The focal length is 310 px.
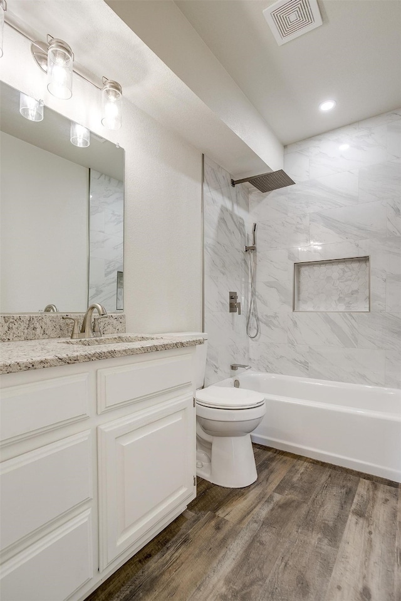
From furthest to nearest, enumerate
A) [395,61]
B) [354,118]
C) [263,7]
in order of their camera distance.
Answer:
[354,118]
[395,61]
[263,7]

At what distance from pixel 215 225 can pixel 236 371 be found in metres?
1.33

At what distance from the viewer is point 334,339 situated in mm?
2713

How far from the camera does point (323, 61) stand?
6.59 feet

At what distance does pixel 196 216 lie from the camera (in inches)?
98.1

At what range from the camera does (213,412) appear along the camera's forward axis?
72.0 inches

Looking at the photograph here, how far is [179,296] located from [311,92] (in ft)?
5.84

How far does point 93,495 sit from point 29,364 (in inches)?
20.8

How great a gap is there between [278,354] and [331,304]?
673 millimetres

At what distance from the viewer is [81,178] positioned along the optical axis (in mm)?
1688

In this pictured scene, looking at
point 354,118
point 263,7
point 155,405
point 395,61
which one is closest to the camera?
point 155,405

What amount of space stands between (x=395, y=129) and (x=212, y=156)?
1.46m

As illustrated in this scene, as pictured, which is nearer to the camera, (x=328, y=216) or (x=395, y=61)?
(x=395, y=61)

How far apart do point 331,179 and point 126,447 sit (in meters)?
2.70

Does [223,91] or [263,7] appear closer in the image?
[263,7]

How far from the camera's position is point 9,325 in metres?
1.35

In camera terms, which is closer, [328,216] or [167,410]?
[167,410]

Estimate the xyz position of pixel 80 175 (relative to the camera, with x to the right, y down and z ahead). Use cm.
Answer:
(-65, -67, 169)

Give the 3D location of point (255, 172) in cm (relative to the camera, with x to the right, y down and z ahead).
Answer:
(50, -117, 287)

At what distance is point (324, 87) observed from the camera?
2248 mm

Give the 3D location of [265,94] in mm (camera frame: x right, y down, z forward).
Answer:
(484, -1521, 2316)

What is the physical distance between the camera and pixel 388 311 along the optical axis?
8.10 ft

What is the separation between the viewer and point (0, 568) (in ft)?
2.68
